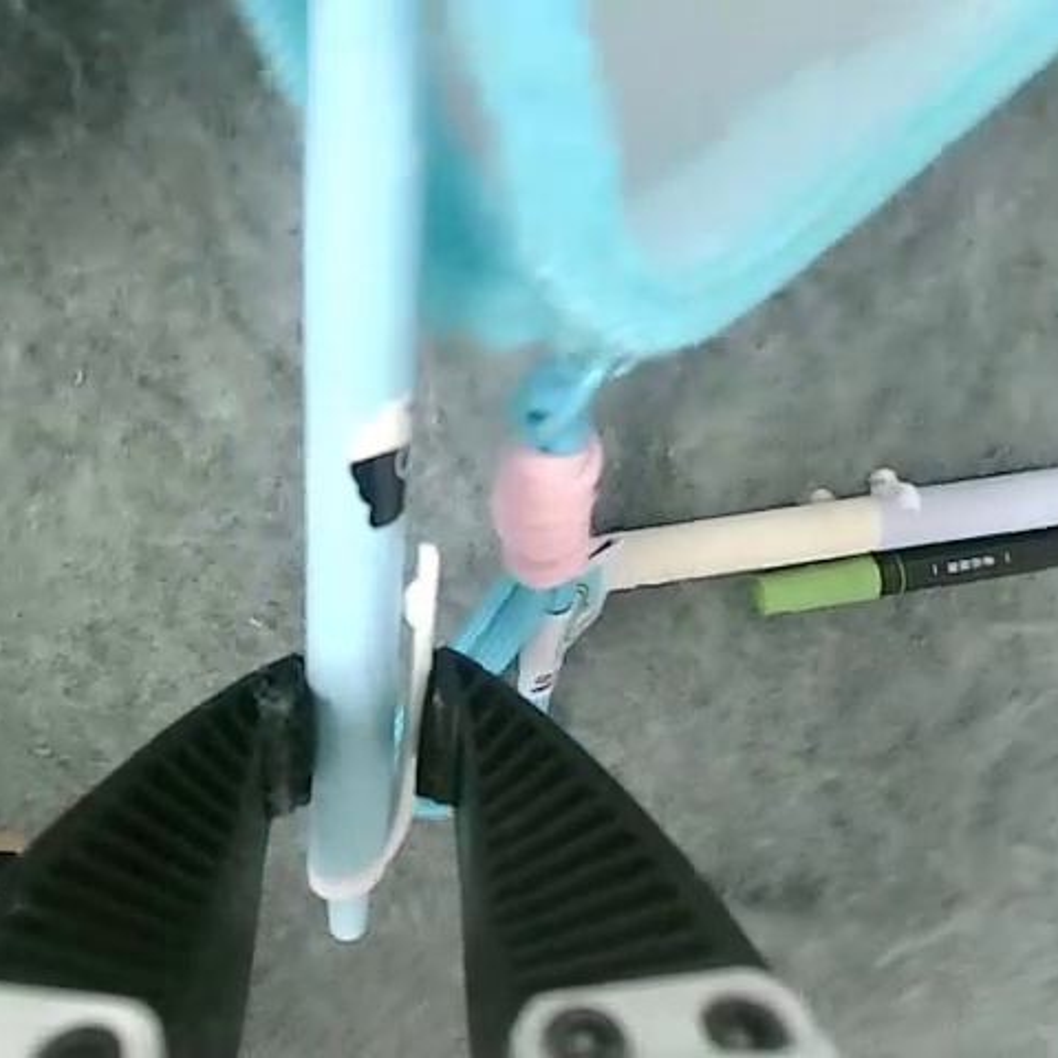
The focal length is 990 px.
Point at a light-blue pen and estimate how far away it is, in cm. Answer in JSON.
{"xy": [362, 331], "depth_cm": 10.0}
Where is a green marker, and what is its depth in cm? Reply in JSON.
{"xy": [942, 567], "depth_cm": 21.4}
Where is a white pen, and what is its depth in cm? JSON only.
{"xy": [763, 536], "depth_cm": 21.2}
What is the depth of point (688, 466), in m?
0.211
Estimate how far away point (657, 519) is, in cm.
21.5
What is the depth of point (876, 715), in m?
0.237
